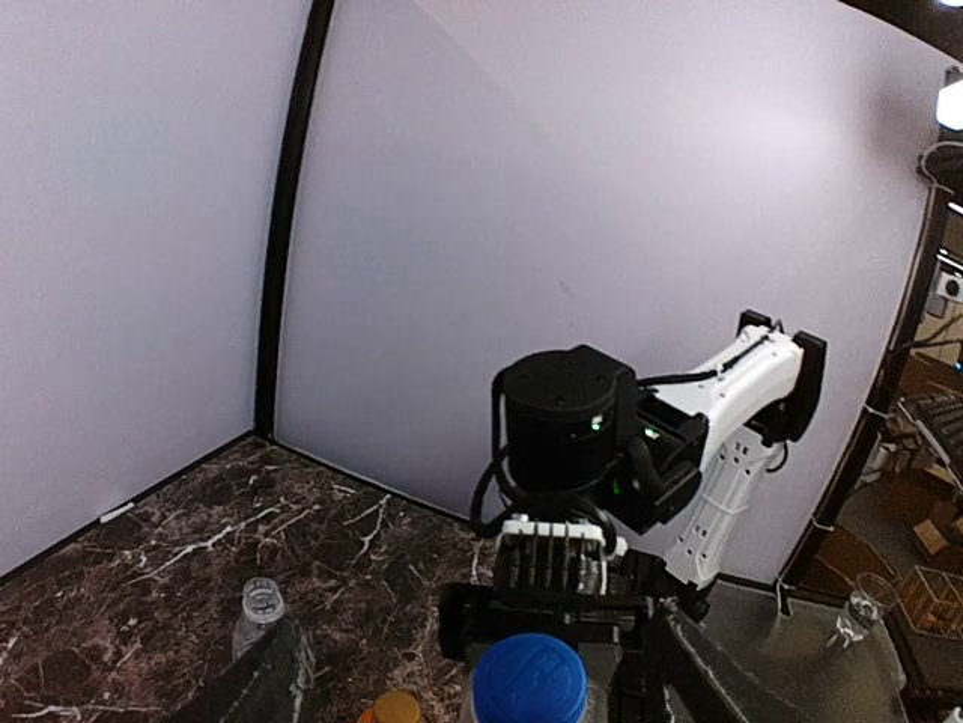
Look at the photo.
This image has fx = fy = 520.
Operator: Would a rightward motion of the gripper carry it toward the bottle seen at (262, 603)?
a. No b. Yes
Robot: a.
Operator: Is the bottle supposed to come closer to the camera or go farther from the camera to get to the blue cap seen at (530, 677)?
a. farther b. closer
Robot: b.
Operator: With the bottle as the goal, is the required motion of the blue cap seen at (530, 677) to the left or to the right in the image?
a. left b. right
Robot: a.
